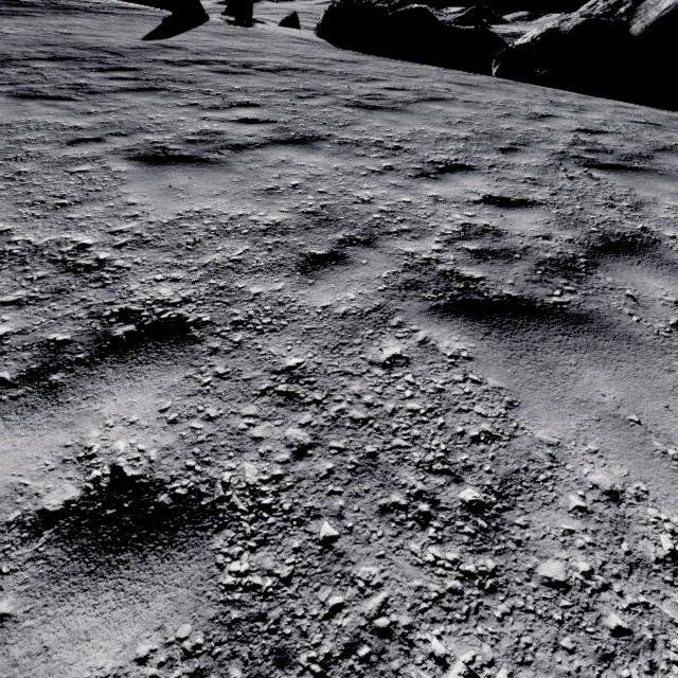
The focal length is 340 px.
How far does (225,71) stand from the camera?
8.19 meters

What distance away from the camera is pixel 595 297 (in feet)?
8.20

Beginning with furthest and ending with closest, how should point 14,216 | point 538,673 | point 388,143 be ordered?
point 388,143
point 14,216
point 538,673

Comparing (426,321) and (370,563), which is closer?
(370,563)

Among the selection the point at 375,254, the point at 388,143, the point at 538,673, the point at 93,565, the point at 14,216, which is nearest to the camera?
the point at 538,673

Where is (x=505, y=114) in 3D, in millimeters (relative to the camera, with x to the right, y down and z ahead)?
(3199, -4296, 6500)

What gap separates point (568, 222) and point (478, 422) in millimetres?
2770

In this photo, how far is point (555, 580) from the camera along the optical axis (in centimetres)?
125

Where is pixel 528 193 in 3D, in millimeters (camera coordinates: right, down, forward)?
(2155, -1660, 3863)

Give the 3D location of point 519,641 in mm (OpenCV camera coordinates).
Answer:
(600, 1005, 1127)

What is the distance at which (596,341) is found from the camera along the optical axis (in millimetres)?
2164

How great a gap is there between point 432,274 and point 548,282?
89 cm

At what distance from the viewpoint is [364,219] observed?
3.20 meters

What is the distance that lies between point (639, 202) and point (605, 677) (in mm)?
4562

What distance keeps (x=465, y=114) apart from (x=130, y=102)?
5.99m

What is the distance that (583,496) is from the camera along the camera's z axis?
147 centimetres

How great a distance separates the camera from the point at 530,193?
12.7 feet

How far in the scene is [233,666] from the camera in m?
1.06

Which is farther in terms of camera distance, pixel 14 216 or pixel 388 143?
pixel 388 143

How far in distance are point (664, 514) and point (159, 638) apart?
2000 mm

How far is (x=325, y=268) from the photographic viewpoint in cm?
261

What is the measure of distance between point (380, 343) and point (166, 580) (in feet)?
4.85
